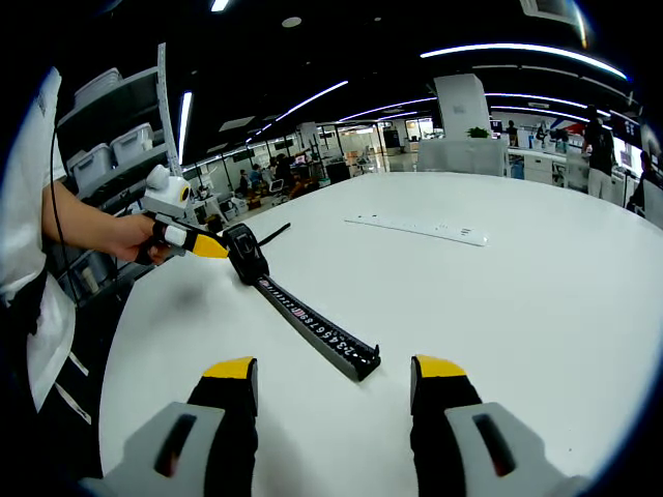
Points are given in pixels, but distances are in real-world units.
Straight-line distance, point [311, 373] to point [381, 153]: 591.9 centimeters.
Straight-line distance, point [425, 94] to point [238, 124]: 495.0 centimeters.
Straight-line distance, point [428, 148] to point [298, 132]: 562.2 centimeters.
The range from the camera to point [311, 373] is 16.3 centimeters.
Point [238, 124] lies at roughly 454.4 centimeters from the camera.
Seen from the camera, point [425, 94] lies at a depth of 426.3 centimeters.
